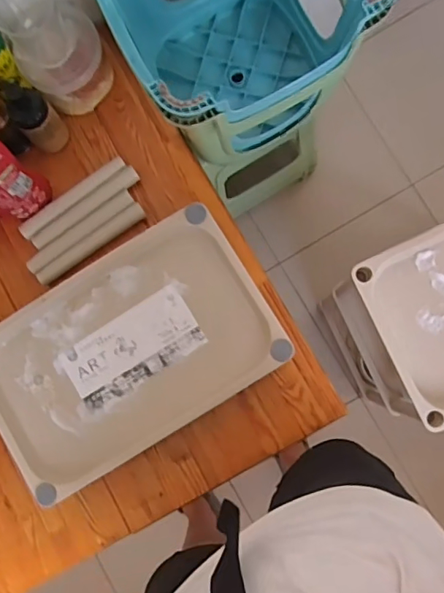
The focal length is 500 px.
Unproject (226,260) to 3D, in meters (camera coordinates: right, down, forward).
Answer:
(0.007, -0.054, 0.769)

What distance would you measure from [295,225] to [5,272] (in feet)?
2.558

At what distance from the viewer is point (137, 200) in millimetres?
840

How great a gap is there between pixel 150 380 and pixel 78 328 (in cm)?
14.4

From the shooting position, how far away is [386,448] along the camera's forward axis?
4.086 ft

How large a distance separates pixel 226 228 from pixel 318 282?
594 mm

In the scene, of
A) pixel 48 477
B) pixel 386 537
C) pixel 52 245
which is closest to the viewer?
pixel 386 537

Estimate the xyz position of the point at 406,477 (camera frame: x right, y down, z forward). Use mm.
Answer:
(451, 442, 1215)

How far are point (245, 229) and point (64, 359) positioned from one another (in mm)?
693

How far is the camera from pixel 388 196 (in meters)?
1.339

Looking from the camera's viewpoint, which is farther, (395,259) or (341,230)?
(341,230)

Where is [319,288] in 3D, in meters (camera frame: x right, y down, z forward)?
(0.257, -0.021, 1.333)

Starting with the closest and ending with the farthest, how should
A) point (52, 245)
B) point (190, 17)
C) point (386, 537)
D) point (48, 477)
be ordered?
1. point (386, 537)
2. point (48, 477)
3. point (52, 245)
4. point (190, 17)

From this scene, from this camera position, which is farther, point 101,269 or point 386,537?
point 101,269

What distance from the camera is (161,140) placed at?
854 mm

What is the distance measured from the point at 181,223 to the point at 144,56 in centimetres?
35.6

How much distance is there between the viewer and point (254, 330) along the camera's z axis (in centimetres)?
75.0

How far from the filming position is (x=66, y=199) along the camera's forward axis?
2.758ft

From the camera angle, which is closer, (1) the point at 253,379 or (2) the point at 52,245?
(1) the point at 253,379

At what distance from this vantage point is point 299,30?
93.9 cm

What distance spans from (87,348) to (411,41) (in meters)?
1.270

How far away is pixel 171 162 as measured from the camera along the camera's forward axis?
847mm

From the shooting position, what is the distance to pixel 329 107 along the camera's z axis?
1.334m
